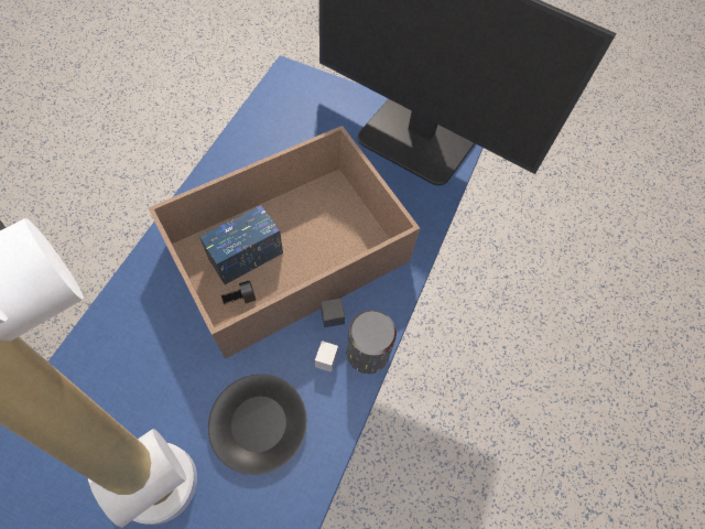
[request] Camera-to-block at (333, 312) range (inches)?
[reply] 35.3 in
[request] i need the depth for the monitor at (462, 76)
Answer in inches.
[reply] 36.7 in
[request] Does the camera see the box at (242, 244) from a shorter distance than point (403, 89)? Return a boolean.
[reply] True
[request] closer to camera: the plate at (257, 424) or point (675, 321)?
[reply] The plate at (257, 424)
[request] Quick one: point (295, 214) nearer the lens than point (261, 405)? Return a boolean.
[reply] False
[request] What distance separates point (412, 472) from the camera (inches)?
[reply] 65.4 in
